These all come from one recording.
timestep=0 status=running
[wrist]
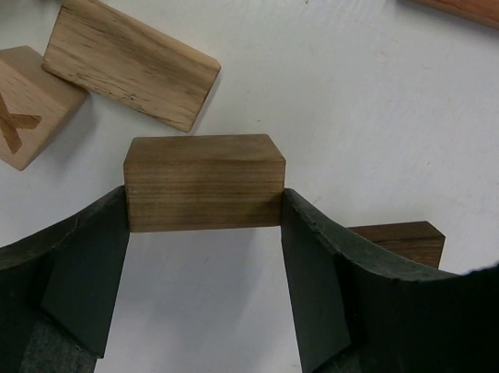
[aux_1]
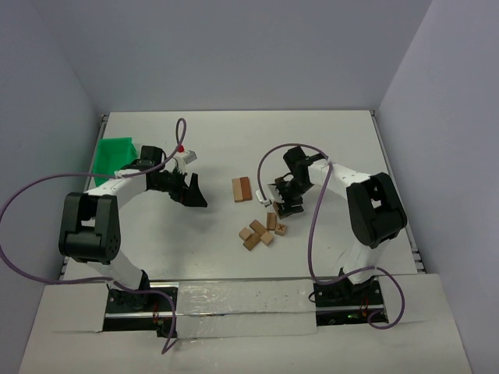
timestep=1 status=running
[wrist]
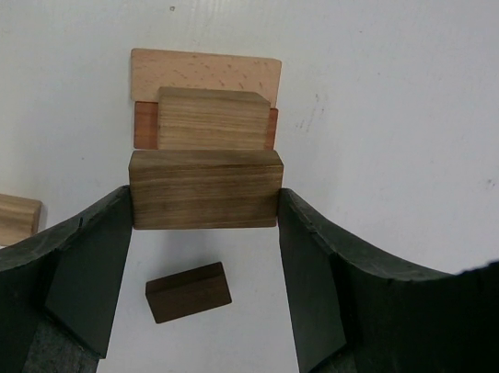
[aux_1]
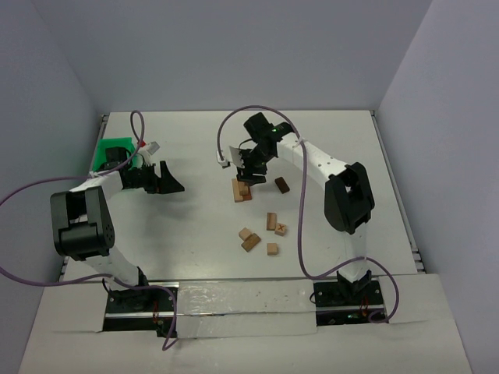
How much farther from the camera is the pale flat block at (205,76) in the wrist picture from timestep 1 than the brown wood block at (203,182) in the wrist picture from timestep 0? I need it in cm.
8.3 cm.
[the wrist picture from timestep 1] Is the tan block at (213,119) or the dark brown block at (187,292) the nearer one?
The tan block.
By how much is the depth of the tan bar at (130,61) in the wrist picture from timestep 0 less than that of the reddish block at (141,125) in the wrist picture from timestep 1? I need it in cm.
8.9 cm.
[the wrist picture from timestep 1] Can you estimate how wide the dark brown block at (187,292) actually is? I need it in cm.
Approximately 3.2 cm.
